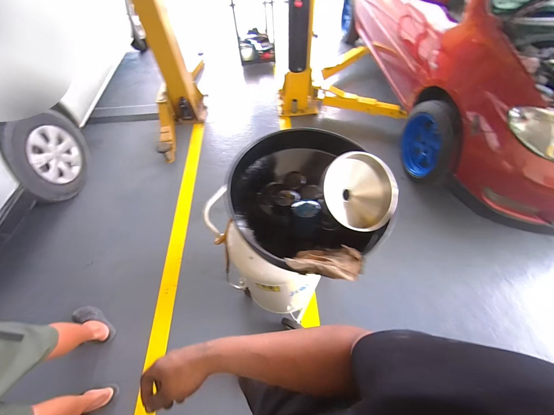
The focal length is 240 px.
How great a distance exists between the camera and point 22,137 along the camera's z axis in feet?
4.694

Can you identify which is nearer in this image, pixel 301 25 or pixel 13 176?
pixel 13 176

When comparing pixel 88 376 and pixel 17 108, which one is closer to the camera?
pixel 88 376

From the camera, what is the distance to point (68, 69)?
5.690 feet

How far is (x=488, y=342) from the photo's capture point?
1.193m

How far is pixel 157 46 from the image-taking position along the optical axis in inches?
71.23

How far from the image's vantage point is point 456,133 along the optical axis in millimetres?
1510

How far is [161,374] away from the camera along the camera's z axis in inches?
14.44

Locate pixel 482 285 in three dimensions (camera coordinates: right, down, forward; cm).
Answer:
(120.3, 45.6, 140.3)

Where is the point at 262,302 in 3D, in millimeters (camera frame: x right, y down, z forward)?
(-77, 501, 1262)

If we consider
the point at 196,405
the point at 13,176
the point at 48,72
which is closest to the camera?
the point at 196,405

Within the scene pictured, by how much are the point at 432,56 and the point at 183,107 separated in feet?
6.916

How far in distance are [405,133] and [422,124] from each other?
0.467 ft

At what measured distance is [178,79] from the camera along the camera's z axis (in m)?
2.048

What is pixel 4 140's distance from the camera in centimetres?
131.9

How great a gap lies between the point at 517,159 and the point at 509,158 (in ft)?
0.137

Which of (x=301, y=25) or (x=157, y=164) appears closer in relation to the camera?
(x=301, y=25)

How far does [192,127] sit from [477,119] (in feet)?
6.987

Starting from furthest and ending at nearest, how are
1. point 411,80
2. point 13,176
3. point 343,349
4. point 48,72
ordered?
point 411,80
point 48,72
point 13,176
point 343,349

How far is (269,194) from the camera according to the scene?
715mm

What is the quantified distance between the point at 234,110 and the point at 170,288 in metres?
1.882

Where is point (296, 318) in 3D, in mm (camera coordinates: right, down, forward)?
(106, 600, 1297)

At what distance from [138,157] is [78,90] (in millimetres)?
627
